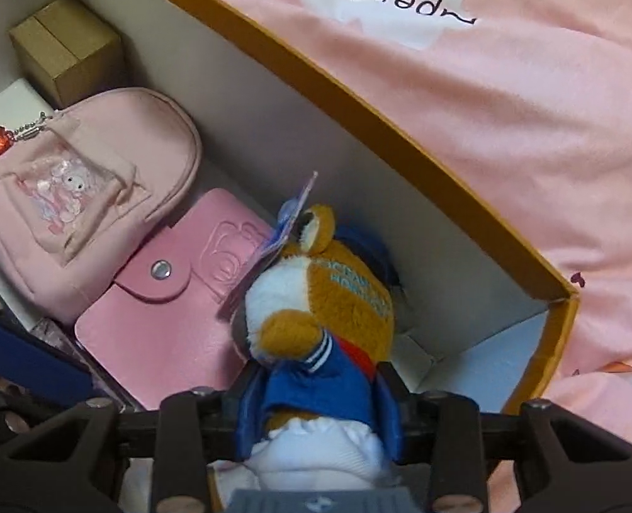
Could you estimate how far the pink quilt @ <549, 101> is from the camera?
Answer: 24.7 cm
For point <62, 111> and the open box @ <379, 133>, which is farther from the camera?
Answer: point <62, 111>
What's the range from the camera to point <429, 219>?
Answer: 15.2 cm
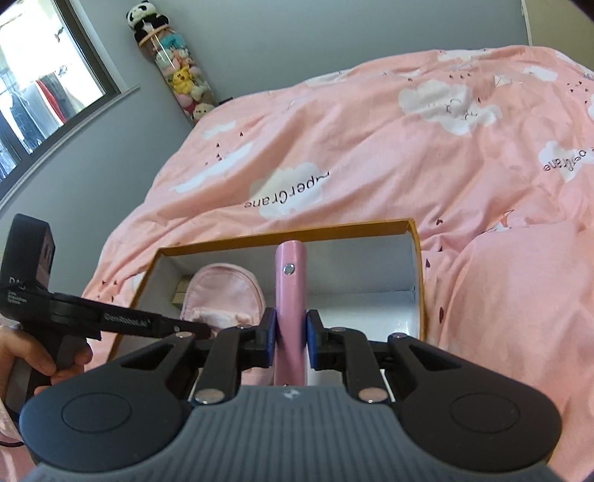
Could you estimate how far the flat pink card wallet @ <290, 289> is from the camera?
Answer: 12.7 cm
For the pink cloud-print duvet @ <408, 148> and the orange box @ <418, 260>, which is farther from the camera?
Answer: the pink cloud-print duvet
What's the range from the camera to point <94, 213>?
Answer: 120.4 cm
